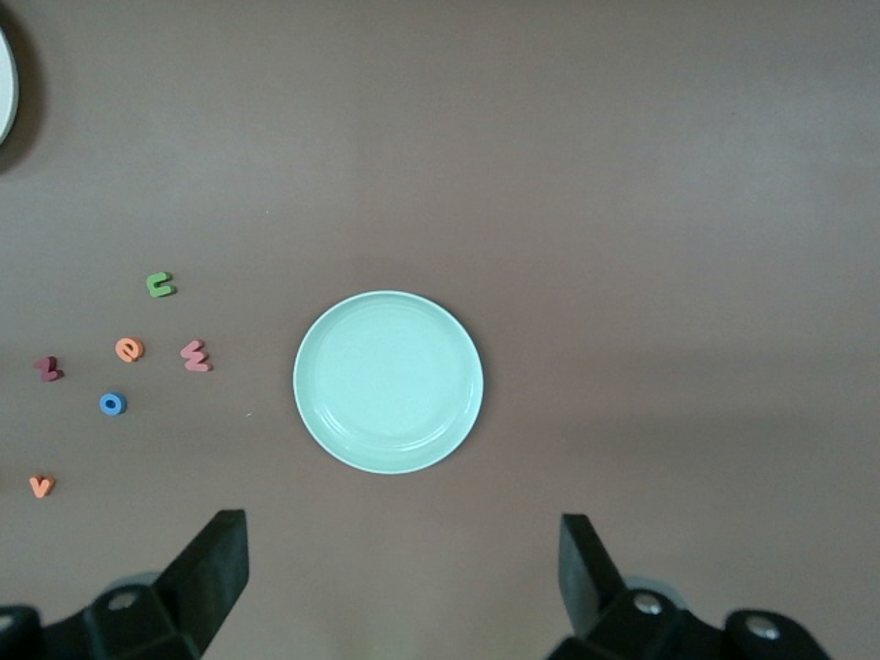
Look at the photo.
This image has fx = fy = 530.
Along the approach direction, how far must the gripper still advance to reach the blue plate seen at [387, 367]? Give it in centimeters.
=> 41.1
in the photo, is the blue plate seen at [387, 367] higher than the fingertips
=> yes
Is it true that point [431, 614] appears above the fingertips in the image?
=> no
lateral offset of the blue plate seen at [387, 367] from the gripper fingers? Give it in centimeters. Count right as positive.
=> -4.6
